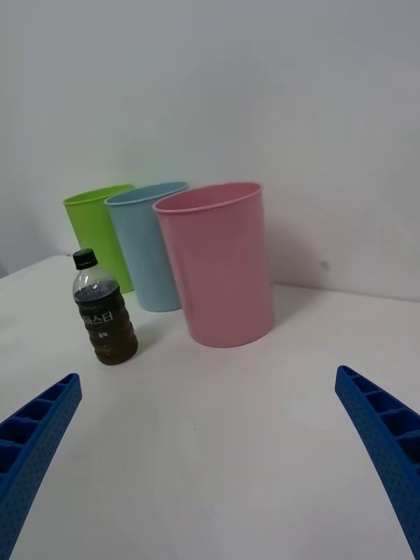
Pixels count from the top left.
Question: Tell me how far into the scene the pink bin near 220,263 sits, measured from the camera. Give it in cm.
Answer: Its depth is about 47.7cm.

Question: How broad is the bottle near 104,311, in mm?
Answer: Roughly 66mm.

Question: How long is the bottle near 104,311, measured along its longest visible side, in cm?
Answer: It comes to about 18.6cm.

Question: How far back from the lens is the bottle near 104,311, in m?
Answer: It's roughly 0.503m from the lens.

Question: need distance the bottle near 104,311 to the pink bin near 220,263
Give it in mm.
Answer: I'd say 182mm.

